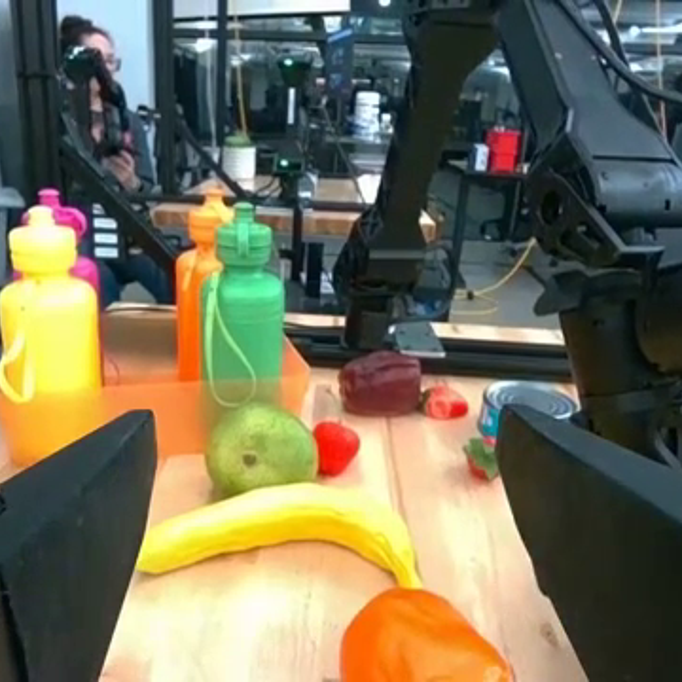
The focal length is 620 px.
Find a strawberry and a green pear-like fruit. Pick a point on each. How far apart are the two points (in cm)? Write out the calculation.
Strawberry: at (338, 442), depth ≈ 49.0 cm
Green pear-like fruit: at (262, 455), depth ≈ 42.1 cm
Difference in the image plane ≈ 5.8 cm
Depth difference = 49.0 − 42.1 = 6.9 cm
Total distance = √(difference in the image plane² + depth difference²) = √(5.8² + 6.9²) = 9.0 cm
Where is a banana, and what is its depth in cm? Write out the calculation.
Location: (292, 512)
Edges: (160, 524), (410, 538)
Apparent span = √((410 − 160)² + (538 − 524)²) = 250 px
Physical span ≈ 15.5 cm
Distance = focal length × physical span ÷ apparent span = 620 × 15.5 ÷ 250 = 38.4 cm
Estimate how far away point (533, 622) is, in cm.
35.3
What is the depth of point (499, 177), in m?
3.797
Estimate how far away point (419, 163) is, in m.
0.583
